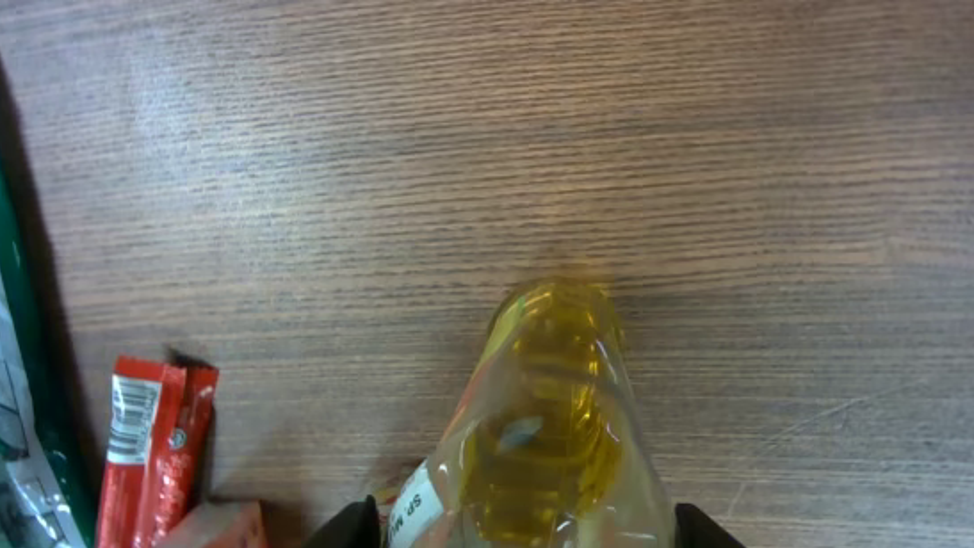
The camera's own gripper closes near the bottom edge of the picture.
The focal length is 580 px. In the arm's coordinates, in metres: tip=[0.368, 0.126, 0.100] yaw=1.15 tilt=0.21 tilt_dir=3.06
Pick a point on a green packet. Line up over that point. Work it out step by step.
Green packet: pixel (27, 525)
Spot straight below the gripper: (547, 346)
Offset right in the picture ≈ -0.203 m
Offset up in the picture ≈ -0.078 m
Picture right, in the arm's axes = (cos(yaw), sin(yaw)) = (cos(1.15), sin(1.15)) = (0.408, 0.913)
Picture up, in the arm's axes = (-sin(yaw), cos(yaw)) = (-0.913, 0.408)
Move = offset right · picture right + offset up · picture up = -0.203 · (0.408, 0.913) + (-0.078) · (-0.913, 0.408) = (-0.012, -0.217) m
Goal = tip + move = (0.368, 0.126) + (-0.012, -0.217) = (0.356, -0.091) m
Length of the move = √((-0.012)² + (-0.217)²) = 0.217 m
Lined up before moving (within 0.02 m)? 0.217 ≥ 0.02, so no
